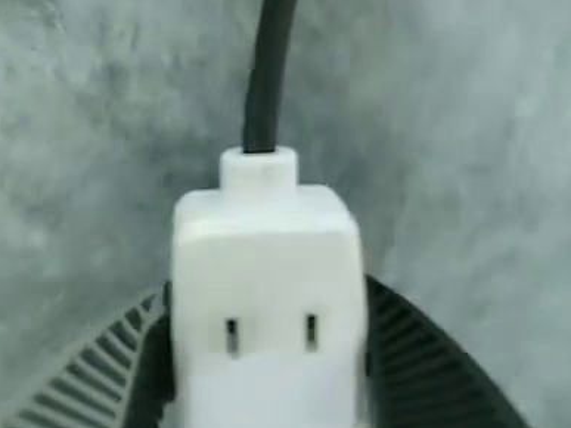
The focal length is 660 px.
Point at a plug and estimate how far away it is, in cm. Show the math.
Pixel: (266, 260)
Edge pixels: (171, 327), (366, 322)
Size in the image = √((366 - 171)² + (327 - 322)²) = 195 px
True size ≈ 3.2 cm
Distance from the camera = focal length · true size / size in the image = 660 · 3.2 / 195 = 10.8 cm
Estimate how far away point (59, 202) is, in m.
0.14
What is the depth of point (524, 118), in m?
0.17
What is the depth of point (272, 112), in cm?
11.6
